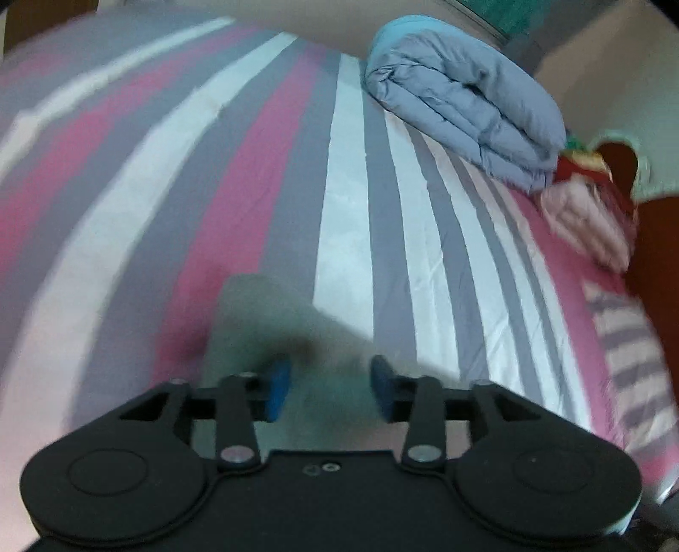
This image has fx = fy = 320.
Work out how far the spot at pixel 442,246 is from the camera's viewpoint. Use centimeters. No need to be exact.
I'd estimate 37 cm.

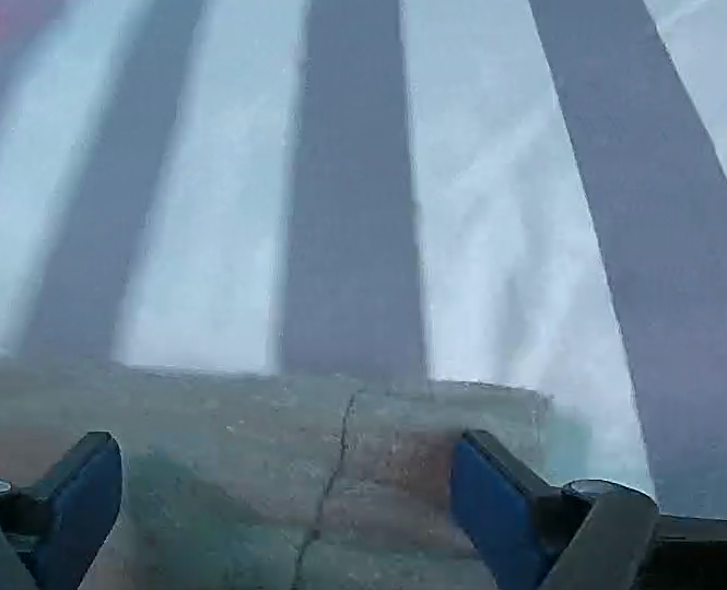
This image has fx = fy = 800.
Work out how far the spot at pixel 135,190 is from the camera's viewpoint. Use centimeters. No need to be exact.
I'd estimate 30 cm.

